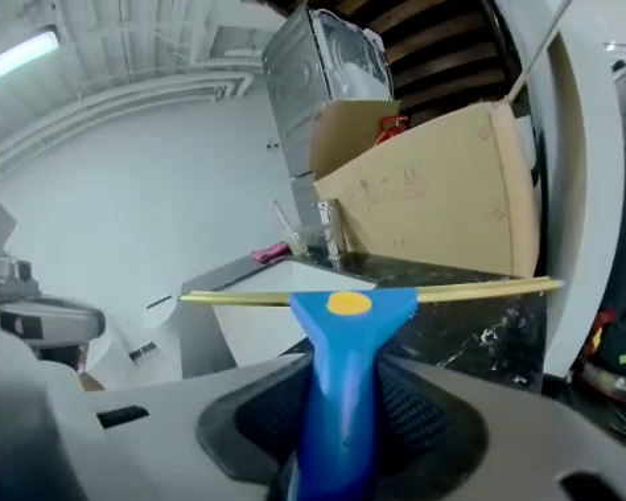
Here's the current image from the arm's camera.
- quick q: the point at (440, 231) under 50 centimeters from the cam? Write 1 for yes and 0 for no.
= 1
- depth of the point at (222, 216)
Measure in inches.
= 89.3
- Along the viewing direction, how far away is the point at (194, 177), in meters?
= 2.046
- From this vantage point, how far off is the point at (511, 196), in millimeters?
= 202
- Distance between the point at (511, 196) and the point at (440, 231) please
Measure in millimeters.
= 145
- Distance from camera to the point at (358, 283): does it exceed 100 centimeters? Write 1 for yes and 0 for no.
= 0
